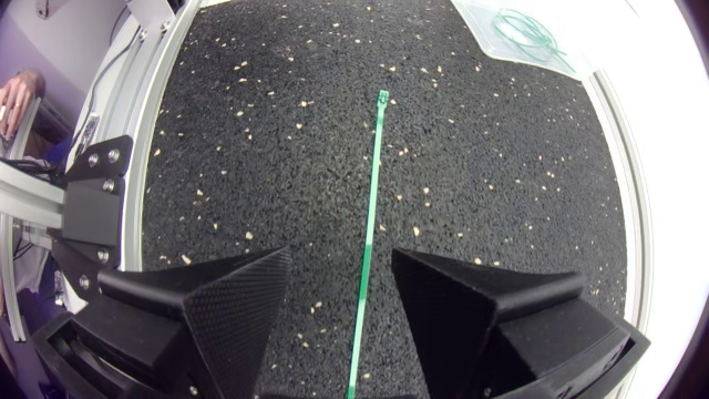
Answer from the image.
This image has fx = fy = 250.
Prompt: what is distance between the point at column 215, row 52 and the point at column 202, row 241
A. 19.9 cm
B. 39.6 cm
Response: A

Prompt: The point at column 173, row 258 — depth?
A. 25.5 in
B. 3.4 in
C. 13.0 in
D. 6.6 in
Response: D

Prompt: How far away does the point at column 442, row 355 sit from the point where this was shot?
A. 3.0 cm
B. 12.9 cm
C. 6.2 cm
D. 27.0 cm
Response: C

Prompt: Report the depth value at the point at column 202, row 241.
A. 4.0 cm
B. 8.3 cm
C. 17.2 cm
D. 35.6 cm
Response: C

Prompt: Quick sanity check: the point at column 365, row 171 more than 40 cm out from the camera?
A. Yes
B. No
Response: B

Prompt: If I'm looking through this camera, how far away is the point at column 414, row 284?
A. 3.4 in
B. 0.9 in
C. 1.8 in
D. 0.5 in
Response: A

